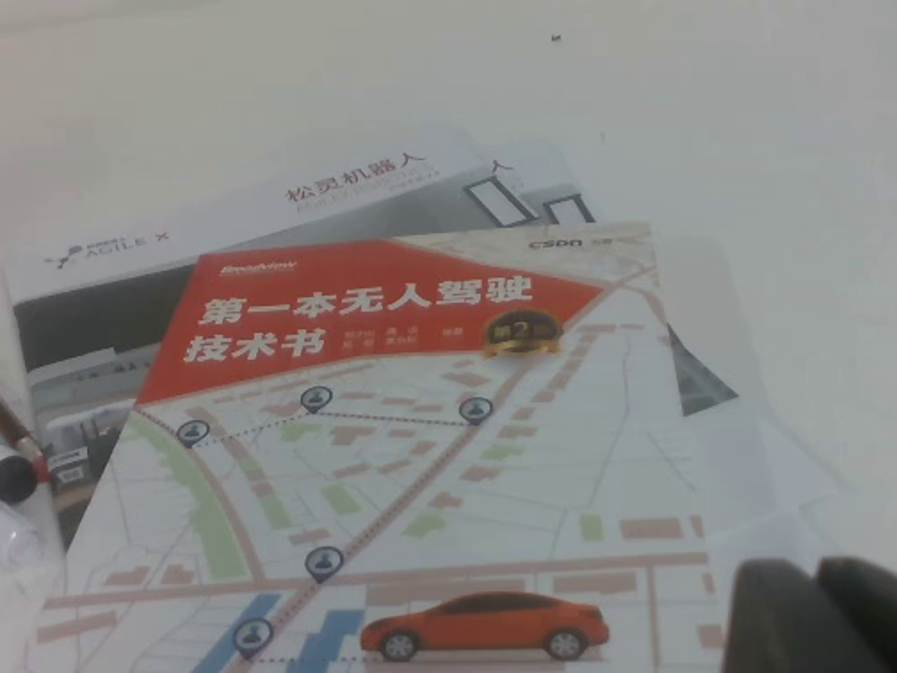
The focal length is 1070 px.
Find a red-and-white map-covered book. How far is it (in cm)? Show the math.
Position in the image: (387, 579)
Opposite edges: (74, 545), (702, 530)
Size in pixels = √((702 - 74)² + (545 - 530)²) = 628 px
Physical size ≈ 18.1 cm
Depth = focal length × physical size / size in pixels = 1070 × 18.1 / 628 = 30.8 cm
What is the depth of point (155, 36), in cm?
72.8
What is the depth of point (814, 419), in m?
0.340
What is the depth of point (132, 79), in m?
0.670
